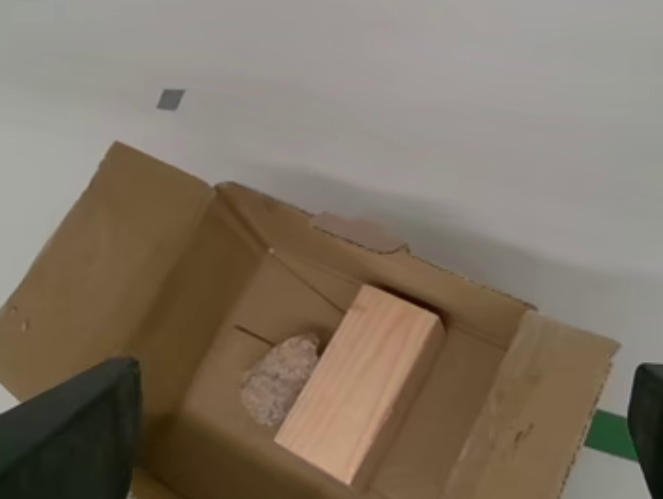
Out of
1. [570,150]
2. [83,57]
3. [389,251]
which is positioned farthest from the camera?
[83,57]

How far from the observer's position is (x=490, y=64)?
0.620m

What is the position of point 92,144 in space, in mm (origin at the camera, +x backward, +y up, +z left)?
(-724, 103, 236)

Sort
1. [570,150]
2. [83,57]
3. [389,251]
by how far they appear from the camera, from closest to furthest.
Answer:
[389,251], [570,150], [83,57]

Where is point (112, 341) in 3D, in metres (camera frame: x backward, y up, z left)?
(-0.475, -0.061, 0.142)

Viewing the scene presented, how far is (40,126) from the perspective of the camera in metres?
0.759

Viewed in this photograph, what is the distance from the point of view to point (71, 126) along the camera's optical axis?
744 mm

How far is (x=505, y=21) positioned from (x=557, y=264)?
233mm

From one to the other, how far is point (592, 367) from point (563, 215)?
0.769 ft

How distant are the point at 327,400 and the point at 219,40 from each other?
409 millimetres

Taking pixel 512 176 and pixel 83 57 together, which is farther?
pixel 83 57

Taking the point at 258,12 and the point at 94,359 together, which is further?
the point at 258,12

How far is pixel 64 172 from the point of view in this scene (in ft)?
2.366

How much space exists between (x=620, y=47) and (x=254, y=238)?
1.090ft

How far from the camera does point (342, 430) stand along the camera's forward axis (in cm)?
47.6

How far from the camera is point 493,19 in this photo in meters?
0.639

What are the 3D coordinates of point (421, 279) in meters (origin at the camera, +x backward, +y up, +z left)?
(-0.475, -0.020, -0.060)

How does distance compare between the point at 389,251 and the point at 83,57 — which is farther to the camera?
the point at 83,57

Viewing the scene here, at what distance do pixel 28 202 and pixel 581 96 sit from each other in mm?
523

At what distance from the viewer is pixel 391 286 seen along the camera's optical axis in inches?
20.66

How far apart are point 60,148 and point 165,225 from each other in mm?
308

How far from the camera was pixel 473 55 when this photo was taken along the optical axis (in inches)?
24.79

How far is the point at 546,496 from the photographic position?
0.313 m
